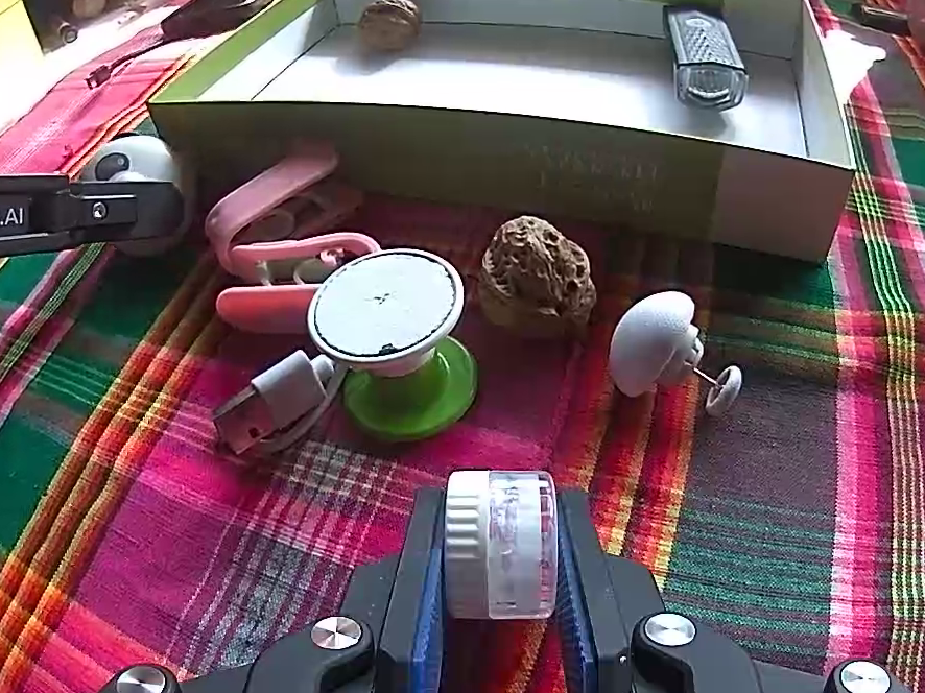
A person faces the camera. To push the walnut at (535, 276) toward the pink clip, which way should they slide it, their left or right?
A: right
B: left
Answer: A
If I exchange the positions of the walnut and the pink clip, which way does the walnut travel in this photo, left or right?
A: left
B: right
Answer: A
